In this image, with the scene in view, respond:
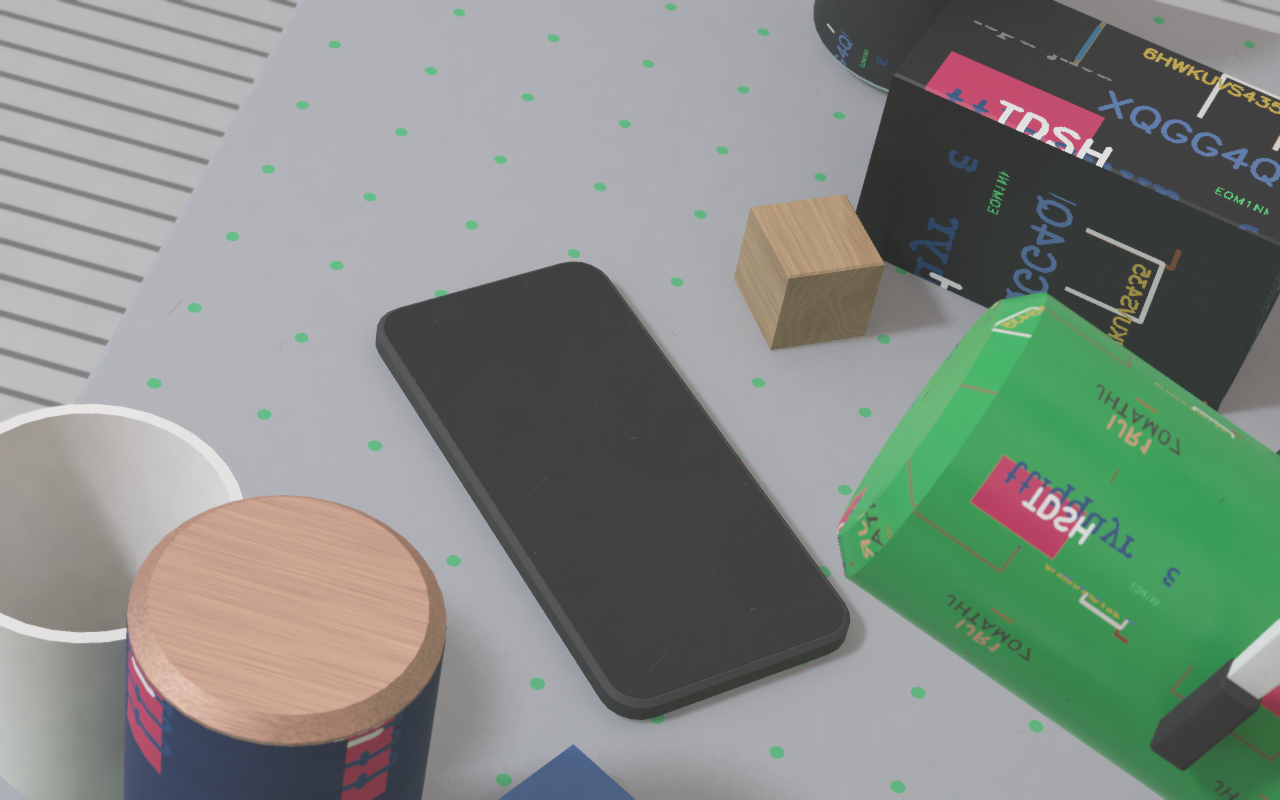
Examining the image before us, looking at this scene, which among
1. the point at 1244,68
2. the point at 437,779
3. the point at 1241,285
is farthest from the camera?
the point at 1244,68

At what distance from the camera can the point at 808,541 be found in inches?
29.94

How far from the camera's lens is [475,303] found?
0.795 meters

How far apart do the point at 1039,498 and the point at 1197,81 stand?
0.338 metres

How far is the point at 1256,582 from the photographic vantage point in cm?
51.5

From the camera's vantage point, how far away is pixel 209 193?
0.822 meters

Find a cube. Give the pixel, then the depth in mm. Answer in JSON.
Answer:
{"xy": [808, 271], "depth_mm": 791}

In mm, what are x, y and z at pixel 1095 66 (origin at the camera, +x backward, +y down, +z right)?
(-815, -100, 136)

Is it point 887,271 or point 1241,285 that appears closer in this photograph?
point 1241,285

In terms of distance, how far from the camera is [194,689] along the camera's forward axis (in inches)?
21.45

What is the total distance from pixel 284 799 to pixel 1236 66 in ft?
1.688

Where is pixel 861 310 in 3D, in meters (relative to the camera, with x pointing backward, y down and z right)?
(-0.811, -0.027, 0.066)

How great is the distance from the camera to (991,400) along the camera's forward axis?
514mm

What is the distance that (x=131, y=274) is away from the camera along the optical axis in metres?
2.078

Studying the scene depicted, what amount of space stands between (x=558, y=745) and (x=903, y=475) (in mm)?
207

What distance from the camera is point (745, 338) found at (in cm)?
81.3

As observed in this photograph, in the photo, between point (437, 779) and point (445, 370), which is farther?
point (445, 370)

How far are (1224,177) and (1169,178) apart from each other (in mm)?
17
